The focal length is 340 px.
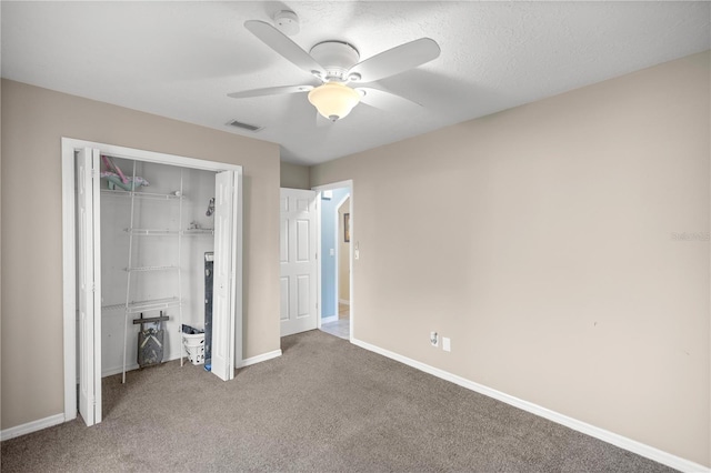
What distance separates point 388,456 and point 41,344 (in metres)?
2.56

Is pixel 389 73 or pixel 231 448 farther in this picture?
pixel 231 448

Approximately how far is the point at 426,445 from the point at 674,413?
59.8 inches

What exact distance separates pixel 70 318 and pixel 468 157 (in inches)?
137

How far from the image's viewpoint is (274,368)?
11.5ft

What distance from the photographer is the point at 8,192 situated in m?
2.31

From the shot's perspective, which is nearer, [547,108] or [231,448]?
[231,448]

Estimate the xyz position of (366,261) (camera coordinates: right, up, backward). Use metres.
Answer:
(0.13, -0.31, -4.15)

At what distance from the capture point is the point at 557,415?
8.23 feet

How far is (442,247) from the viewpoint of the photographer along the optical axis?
3.33 metres

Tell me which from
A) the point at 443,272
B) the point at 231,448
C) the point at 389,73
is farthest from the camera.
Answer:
the point at 443,272

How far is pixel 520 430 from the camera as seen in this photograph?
240cm

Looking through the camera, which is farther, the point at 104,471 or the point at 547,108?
the point at 547,108

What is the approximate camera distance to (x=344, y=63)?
6.14 ft

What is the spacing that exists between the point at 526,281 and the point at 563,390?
82 centimetres

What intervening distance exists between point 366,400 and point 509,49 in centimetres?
272

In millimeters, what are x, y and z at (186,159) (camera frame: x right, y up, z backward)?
(-1579, 720, -3146)

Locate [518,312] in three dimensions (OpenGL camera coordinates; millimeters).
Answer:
(1332, -623, -2762)

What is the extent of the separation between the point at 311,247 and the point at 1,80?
3448mm

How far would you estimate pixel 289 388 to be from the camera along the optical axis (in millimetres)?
3047

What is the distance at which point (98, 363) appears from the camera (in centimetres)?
251

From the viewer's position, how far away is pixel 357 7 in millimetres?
1567

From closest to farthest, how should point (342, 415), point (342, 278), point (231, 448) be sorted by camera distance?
point (231, 448) → point (342, 415) → point (342, 278)
